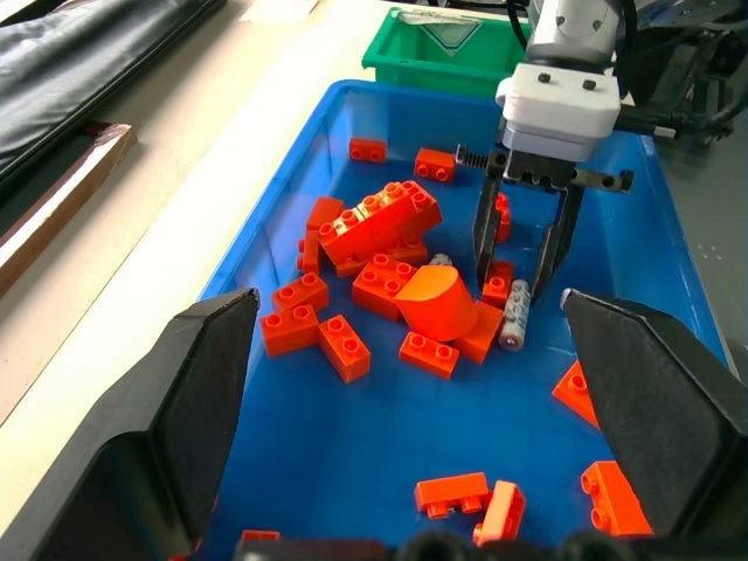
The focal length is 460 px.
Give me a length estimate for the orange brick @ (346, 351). Roughly 3.2 cm
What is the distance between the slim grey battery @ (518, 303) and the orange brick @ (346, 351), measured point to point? Roughly 9.9 cm
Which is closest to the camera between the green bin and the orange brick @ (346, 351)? The orange brick
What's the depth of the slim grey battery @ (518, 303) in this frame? Roughly 25.3 cm
